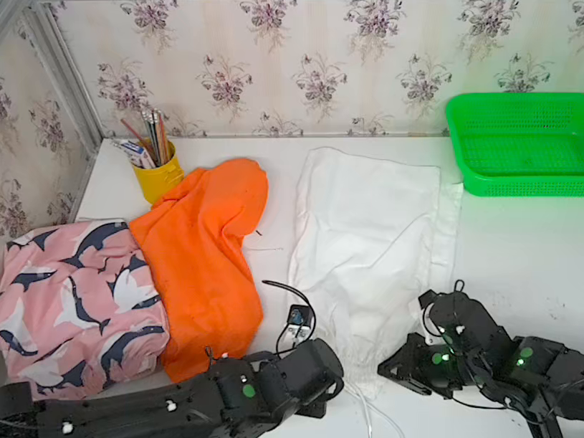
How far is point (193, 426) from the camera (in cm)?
52.2
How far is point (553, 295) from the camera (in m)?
0.972
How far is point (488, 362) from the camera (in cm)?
63.7
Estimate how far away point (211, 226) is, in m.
1.002
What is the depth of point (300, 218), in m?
1.057
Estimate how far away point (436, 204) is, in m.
1.097
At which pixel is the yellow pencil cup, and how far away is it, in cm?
(156, 182), 105.4 cm
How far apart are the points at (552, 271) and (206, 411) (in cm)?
73.1
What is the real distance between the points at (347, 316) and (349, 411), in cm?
14.9
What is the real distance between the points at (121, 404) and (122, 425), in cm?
2.1
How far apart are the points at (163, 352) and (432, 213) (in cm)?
57.8
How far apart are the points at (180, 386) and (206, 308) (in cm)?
38.6
